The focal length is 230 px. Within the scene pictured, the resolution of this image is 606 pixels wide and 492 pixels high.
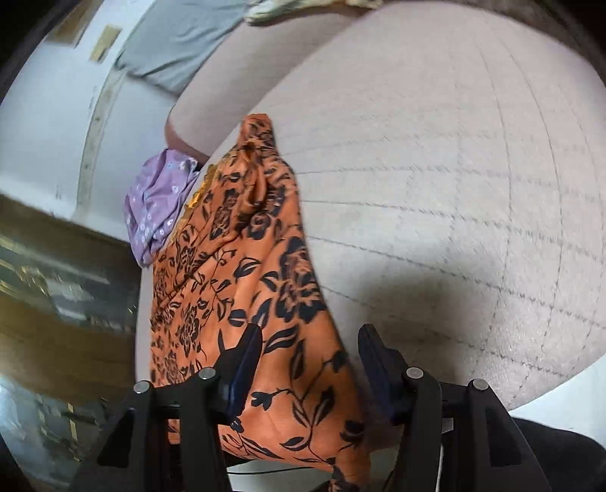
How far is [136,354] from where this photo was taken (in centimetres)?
69.2

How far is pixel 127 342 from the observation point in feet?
3.088

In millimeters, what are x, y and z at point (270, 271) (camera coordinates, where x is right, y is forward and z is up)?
(-32, 200, -4)

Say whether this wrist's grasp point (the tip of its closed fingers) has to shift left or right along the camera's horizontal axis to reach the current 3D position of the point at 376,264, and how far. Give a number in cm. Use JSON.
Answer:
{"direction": "right", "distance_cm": 4.3}

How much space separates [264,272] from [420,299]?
5.25 inches

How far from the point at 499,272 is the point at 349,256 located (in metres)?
0.102

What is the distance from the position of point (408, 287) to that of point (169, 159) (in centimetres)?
76.1

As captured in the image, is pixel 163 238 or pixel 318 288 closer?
pixel 318 288

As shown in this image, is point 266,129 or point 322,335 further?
point 266,129

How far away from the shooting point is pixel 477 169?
11.0 centimetres

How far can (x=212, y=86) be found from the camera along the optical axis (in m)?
0.465

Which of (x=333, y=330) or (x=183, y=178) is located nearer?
(x=333, y=330)

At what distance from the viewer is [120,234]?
1112 mm

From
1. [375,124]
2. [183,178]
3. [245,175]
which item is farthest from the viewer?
[183,178]

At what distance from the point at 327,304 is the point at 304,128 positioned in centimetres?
23.7

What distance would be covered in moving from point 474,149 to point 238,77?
2.031 feet

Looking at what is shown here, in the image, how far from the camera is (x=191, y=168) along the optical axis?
61.6 cm

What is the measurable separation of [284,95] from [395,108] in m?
0.301

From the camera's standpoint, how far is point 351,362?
0.136m

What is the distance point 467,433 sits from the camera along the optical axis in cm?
4.5

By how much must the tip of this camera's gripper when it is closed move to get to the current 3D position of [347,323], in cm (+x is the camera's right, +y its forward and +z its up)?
(2.5, 2.0, -0.1)

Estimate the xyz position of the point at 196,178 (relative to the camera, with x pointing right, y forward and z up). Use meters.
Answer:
(-0.339, 0.617, 0.269)

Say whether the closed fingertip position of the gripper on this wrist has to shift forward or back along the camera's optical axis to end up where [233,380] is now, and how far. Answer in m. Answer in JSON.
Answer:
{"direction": "back", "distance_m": 0.055}

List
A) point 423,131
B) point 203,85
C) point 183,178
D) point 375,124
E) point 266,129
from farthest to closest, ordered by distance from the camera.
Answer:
point 183,178 > point 203,85 > point 266,129 > point 375,124 > point 423,131

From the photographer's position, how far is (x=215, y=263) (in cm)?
30.2

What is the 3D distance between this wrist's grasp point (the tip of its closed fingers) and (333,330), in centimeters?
2.5

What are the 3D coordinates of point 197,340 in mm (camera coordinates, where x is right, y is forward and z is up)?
(-141, 266, -94)
